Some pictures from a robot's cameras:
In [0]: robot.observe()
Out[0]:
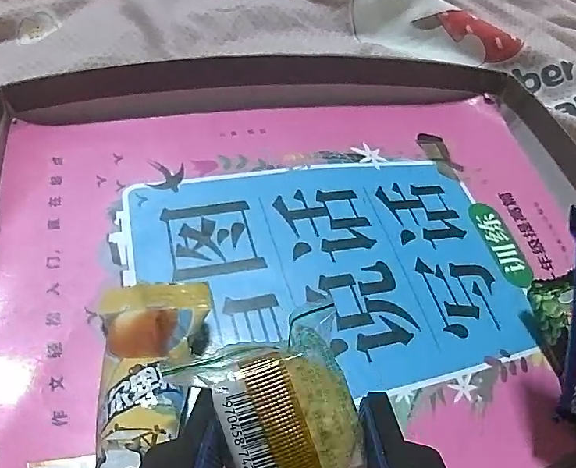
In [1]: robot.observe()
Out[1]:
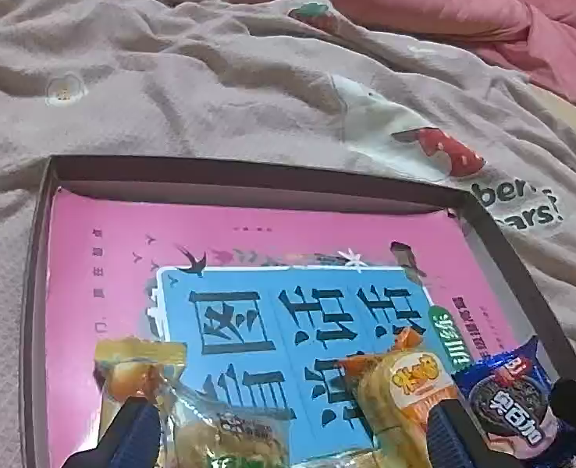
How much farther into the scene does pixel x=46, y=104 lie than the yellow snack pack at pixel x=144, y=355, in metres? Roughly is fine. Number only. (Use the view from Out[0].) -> 0.08
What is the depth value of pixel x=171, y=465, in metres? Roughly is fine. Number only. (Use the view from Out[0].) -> 0.08
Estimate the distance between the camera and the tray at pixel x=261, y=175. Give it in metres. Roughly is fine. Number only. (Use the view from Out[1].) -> 0.30
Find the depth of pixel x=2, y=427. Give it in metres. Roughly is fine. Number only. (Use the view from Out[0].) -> 0.13
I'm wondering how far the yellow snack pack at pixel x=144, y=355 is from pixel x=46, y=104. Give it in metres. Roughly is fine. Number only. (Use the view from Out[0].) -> 0.15
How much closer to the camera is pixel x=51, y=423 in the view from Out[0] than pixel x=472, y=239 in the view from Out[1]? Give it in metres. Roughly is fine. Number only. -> 0.21
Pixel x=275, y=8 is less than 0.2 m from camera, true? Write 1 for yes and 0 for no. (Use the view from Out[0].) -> 0
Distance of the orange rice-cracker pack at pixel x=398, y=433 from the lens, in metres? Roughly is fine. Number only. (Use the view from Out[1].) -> 0.20
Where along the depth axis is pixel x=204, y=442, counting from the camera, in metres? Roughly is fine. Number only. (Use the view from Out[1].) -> 0.15
